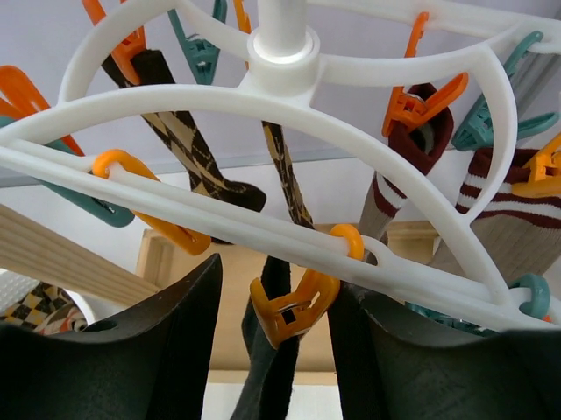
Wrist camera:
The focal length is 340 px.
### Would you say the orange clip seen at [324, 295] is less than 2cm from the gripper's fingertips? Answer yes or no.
No.

